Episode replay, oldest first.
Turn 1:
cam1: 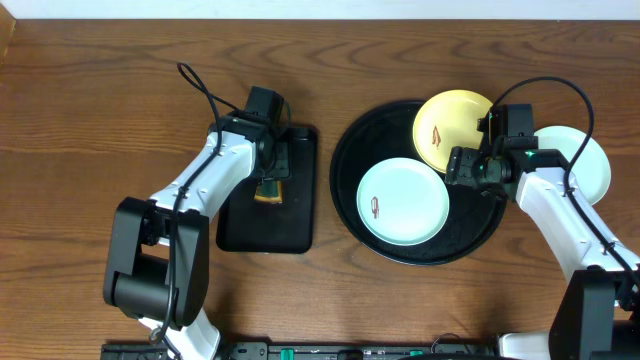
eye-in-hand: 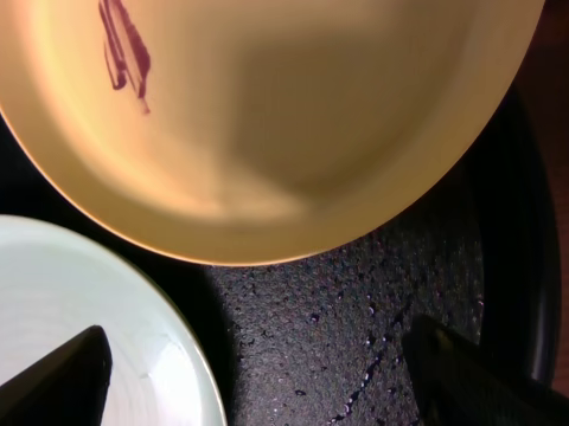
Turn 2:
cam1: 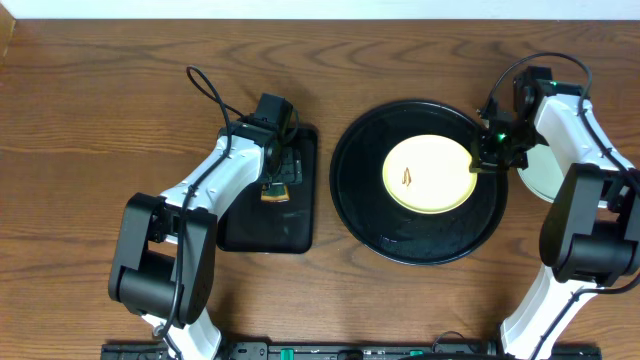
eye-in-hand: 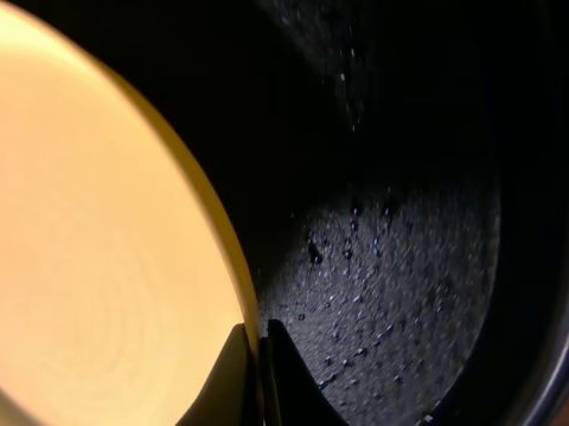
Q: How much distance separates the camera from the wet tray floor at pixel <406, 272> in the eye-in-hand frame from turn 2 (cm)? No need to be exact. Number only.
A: 12
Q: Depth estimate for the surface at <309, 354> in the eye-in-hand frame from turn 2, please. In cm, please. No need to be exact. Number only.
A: 15
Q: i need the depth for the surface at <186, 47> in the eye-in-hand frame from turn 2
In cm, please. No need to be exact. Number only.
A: 10
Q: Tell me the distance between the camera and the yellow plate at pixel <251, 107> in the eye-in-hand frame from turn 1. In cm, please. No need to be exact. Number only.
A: 14
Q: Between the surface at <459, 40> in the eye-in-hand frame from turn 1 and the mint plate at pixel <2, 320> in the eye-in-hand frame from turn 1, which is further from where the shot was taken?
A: mint plate at pixel <2, 320> in the eye-in-hand frame from turn 1
